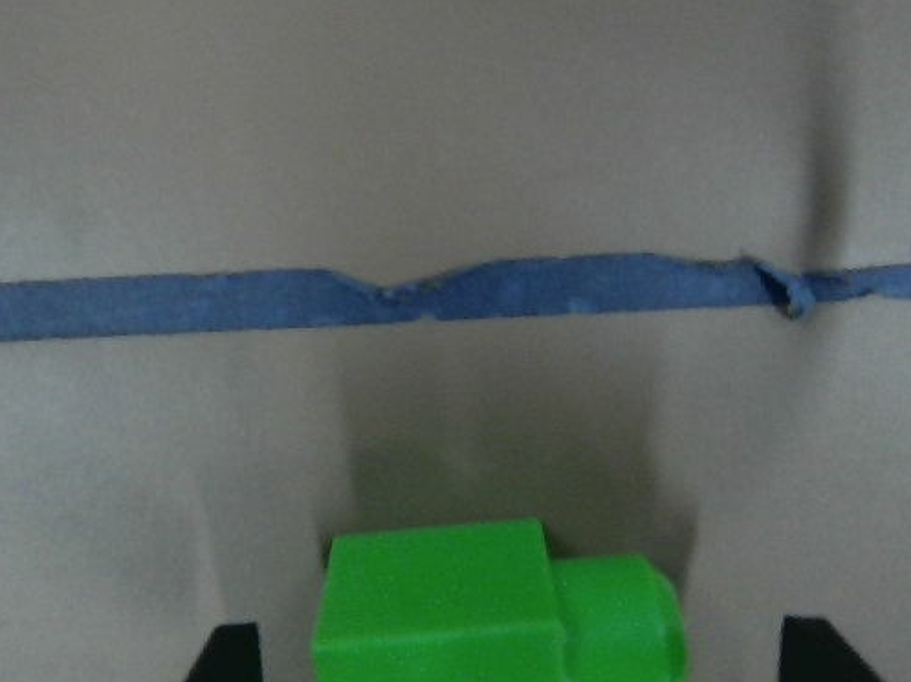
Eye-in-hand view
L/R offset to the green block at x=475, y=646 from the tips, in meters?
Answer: left by 0.008
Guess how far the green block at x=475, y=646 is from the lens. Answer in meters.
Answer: 0.126
